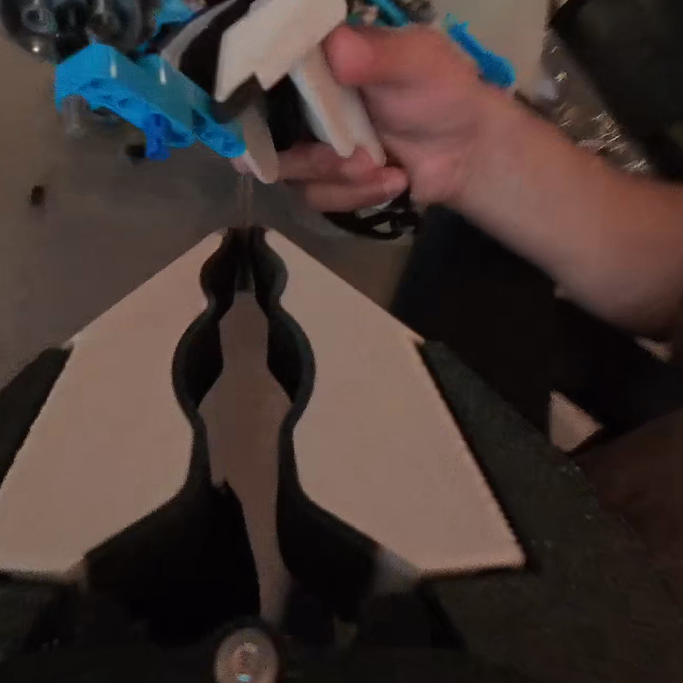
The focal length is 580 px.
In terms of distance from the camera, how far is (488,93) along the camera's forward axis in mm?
284

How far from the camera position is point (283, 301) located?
10.5 cm

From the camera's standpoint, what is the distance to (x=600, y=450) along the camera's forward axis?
0.368m

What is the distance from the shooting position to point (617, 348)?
0.445m

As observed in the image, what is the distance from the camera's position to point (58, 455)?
0.073 meters

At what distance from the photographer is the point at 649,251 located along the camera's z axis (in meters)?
0.389

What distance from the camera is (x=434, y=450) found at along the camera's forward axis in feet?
0.268

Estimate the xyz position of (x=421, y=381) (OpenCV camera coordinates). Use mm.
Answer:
(11, 5, 92)

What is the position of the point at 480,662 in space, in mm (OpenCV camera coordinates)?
(11, 28, 58)

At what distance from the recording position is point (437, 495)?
7.6 cm

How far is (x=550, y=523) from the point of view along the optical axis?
75mm
